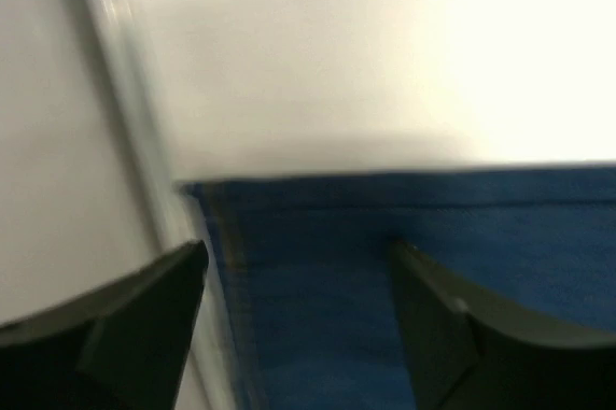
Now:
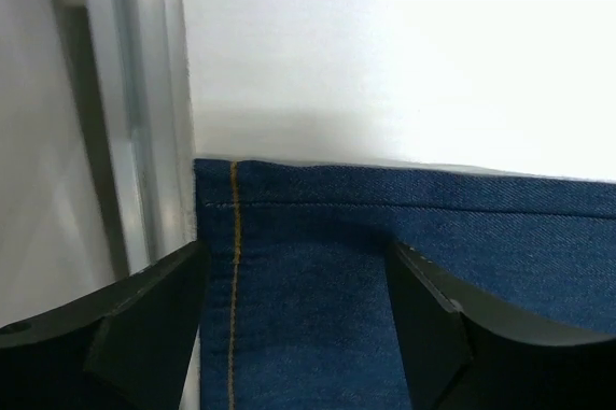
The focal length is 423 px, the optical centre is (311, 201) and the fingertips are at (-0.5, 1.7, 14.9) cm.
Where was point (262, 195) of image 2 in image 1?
[256, 206]
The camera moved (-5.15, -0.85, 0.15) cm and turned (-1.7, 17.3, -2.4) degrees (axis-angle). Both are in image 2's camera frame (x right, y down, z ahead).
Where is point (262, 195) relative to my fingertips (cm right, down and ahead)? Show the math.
In image 1: (256, 206)
Lens distortion: small
With the camera's turn undone = (256, 206) rotated by (1.7, -17.3, 2.4) degrees = (116, 188)
Disparity in x = 116 - 262 = -146 px
Pixels from centre = 116 - 311 = -195 px
Depth = (focal length * move right - pixels from centre * move ahead) / disparity = (423 * (-5.15) - (-195) * 0.15) / (-146) = (-2178.45 - (-29.25)) / (-146) = -2149.2 / (-146) = 14.7 cm
Right of the camera = (x - centre x) * depth / focal length = (262 - 311) * 14.7 / 423 = -1.7 cm
Down from the camera = (y - centre y) * depth / focal length = (195 - 201) * 14.7 / 423 = -0.2 cm
Offset = (right, down, depth) - fingertips = (-1.7, -0.2, 14.7) - (-0.5, 1.7, 14.9) = (-1.2, -1.9, -0.2) cm
Would closing now pinch that exact spot? maybe
